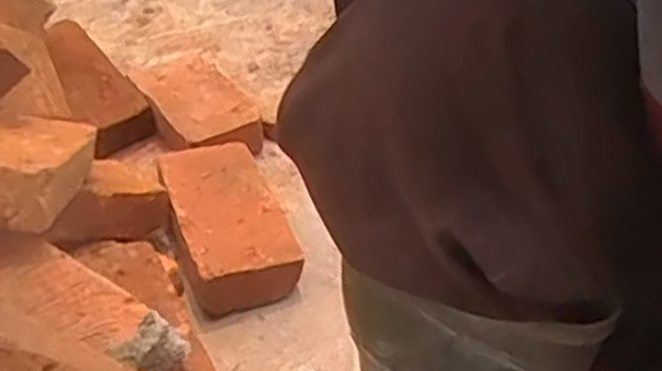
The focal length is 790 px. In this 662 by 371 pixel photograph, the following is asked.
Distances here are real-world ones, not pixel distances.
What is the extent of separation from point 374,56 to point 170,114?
72.5 centimetres

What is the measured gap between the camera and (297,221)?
910 millimetres

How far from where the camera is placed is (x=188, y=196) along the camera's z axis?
33.00 inches

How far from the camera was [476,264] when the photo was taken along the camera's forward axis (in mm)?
316

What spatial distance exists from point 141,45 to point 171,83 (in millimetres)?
260

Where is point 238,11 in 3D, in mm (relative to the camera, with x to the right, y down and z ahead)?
(-161, -304, 1381)

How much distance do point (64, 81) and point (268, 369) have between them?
1.700 ft

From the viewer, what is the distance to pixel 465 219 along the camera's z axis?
11.88 inches

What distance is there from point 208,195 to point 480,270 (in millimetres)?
558

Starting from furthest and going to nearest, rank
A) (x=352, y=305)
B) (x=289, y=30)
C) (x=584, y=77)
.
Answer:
(x=289, y=30), (x=352, y=305), (x=584, y=77)

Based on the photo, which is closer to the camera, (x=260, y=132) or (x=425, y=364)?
(x=425, y=364)

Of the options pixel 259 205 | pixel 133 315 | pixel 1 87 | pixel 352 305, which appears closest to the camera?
pixel 352 305

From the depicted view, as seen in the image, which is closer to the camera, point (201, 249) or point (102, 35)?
point (201, 249)

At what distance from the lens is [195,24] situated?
1.338 m

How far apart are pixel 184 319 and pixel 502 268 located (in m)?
0.404

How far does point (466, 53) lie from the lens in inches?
10.62

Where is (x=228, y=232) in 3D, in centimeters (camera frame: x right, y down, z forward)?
(-10.3, 4.7, 79.7)

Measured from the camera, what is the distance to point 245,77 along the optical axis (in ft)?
3.849

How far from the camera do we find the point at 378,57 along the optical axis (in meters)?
0.293

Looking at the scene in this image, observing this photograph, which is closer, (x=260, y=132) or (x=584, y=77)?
(x=584, y=77)

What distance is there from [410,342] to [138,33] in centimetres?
100.4

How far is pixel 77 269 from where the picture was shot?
1.958ft

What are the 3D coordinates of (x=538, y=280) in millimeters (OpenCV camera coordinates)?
(84, 39, 321)
